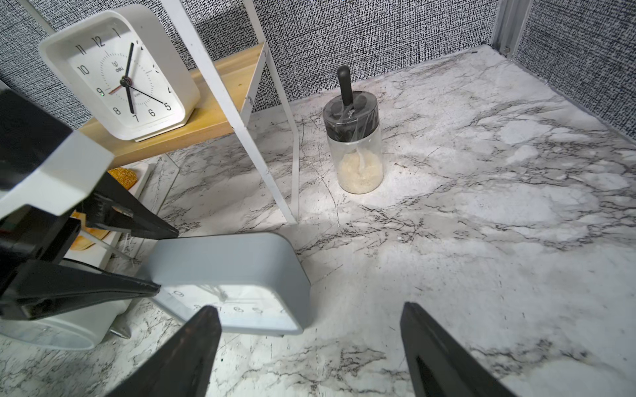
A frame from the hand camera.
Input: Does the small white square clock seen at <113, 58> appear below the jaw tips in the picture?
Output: no
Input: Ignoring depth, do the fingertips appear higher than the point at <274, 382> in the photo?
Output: yes
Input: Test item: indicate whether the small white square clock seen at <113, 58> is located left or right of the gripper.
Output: left
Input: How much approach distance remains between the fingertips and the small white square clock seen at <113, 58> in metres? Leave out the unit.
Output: 0.152
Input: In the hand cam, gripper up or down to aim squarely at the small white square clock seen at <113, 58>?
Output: up
